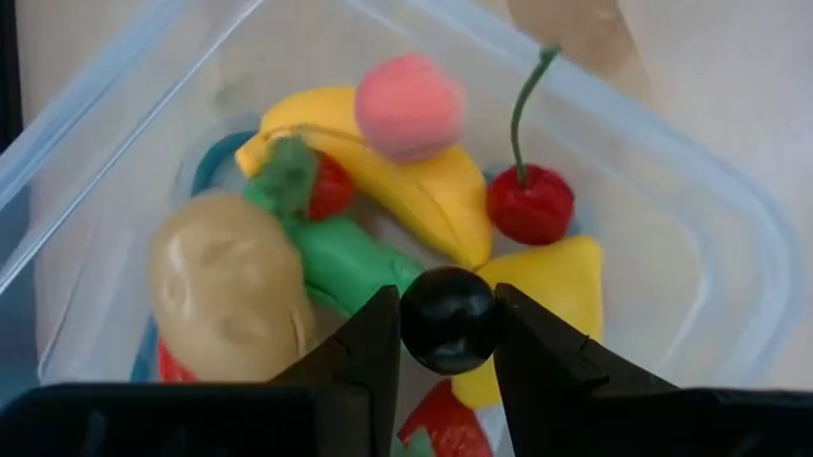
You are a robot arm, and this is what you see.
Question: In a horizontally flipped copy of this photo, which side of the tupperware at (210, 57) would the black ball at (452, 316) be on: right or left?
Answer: left

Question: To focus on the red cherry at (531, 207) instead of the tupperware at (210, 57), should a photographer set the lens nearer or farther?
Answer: nearer

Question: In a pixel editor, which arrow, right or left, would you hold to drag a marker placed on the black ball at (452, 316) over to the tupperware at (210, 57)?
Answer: left

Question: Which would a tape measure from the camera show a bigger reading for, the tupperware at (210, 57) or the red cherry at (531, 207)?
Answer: the tupperware

